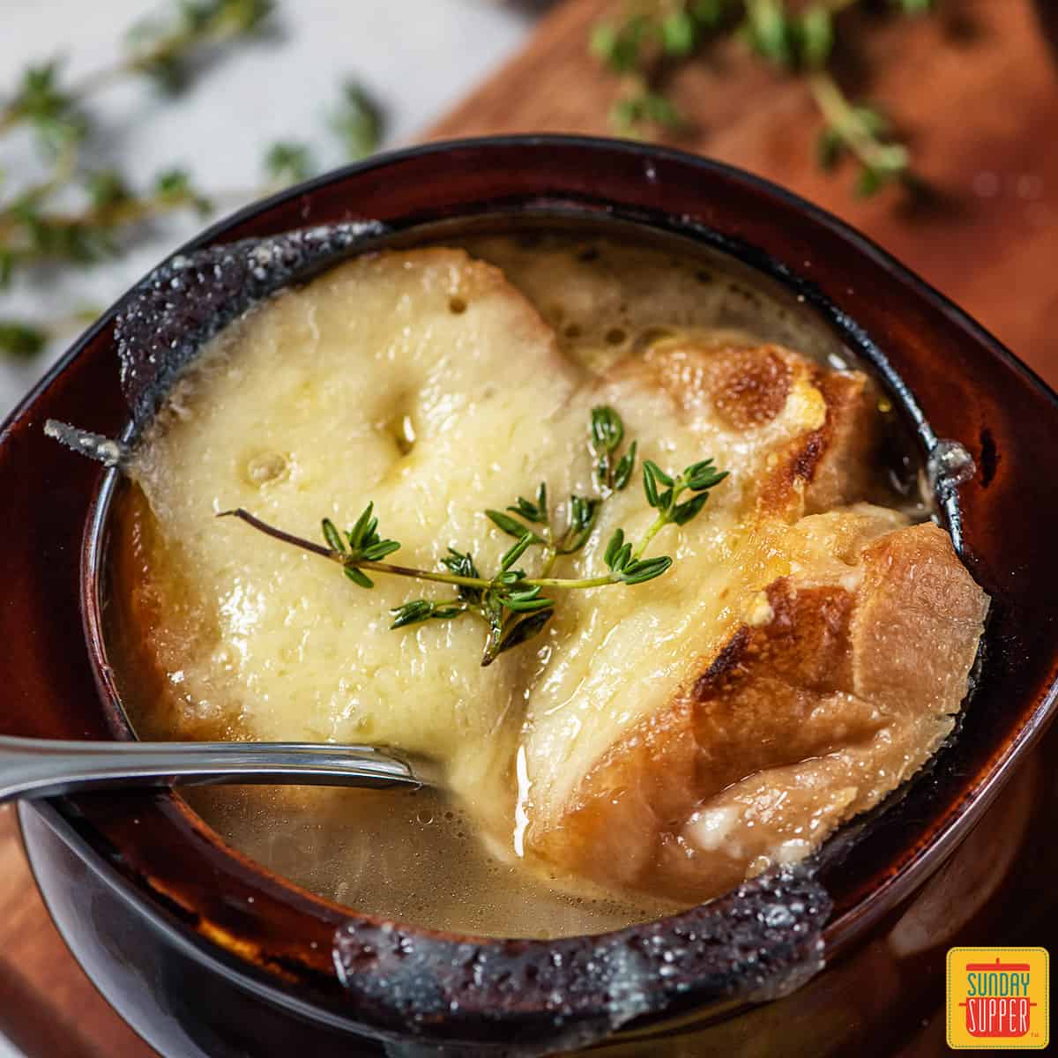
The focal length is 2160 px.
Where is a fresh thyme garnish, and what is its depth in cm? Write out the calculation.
Position in the image: (527, 530)
Edge pixels: (222, 513), (726, 475)
Span in the image = √((726 − 222)² + (513 − 475)²) = 505 px
Real span ≈ 6.0 cm
Depth = focal length × real span / span in the image = 2160 × 6.0 / 505 = 25.7 cm
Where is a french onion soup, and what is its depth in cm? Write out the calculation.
Position in the image: (540, 584)
Edge pixels: (121, 520), (978, 641)
Span in the image = √((978 − 121)² + (641 − 520)²) = 865 px
Real span ≈ 10.4 cm
Depth = focal length × real span / span in the image = 2160 × 10.4 / 865 = 26.0 cm
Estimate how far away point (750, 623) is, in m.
0.245
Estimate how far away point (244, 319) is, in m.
0.275
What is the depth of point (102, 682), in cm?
24.9
